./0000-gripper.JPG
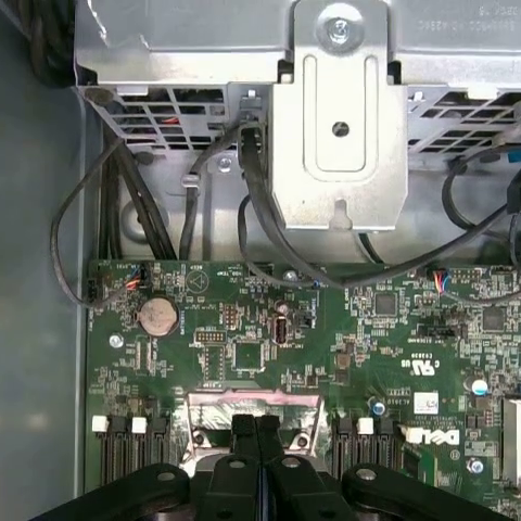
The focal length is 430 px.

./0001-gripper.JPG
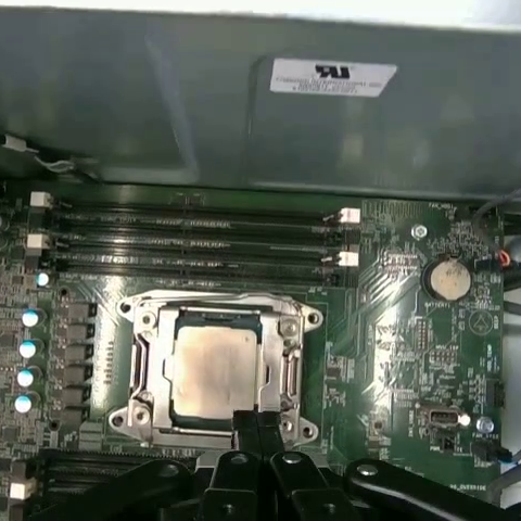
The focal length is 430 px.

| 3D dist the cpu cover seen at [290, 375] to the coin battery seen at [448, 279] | 9.1 centimetres |
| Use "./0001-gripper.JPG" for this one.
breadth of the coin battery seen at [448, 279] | 2.3 centimetres |
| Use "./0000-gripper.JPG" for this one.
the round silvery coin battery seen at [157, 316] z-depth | 22.9 centimetres |
